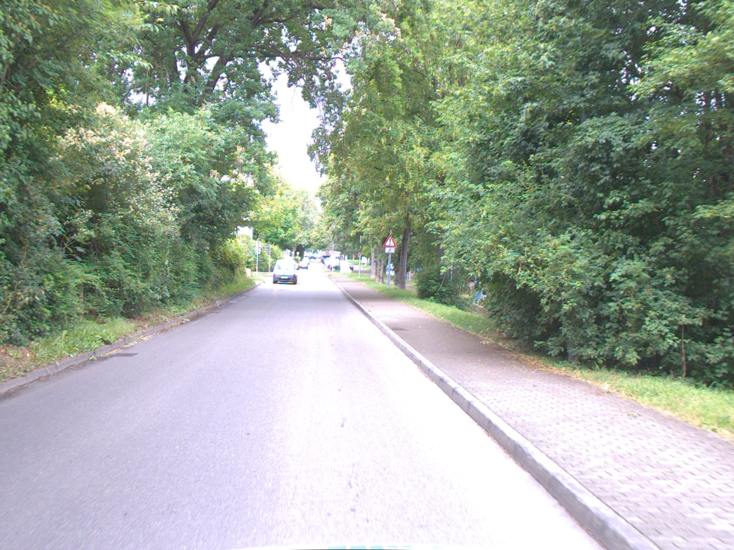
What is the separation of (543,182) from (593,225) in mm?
1773

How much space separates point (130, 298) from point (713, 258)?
12079mm

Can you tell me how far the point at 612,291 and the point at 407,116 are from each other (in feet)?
75.4

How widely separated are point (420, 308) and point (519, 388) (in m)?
17.3

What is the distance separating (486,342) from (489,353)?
1792 millimetres

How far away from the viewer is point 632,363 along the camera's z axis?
10959mm

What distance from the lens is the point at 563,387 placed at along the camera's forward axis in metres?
9.57

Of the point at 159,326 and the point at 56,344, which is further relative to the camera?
the point at 159,326

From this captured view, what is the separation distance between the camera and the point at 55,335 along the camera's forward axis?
1259 centimetres

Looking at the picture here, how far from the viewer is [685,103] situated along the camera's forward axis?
10674mm

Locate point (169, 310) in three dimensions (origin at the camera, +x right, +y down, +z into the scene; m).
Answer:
(-5.24, 0.89, 19.57)

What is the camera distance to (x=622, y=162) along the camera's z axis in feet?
35.3

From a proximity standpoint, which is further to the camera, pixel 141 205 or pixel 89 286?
pixel 141 205

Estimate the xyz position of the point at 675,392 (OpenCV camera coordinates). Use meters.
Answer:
(3.52, 1.27, 8.56)

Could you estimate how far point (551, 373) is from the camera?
10.9 metres

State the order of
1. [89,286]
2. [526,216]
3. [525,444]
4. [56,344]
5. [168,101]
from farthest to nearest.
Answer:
1. [168,101]
2. [89,286]
3. [526,216]
4. [56,344]
5. [525,444]

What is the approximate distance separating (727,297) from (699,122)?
2.49 metres

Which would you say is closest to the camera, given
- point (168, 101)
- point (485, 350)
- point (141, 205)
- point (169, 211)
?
point (485, 350)

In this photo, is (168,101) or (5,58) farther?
(168,101)

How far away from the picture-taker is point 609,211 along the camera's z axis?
1191 centimetres

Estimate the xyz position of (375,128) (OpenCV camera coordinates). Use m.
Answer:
(0.35, -5.66, 29.92)

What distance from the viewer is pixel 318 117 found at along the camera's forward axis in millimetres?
30022

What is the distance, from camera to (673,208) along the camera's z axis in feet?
35.0
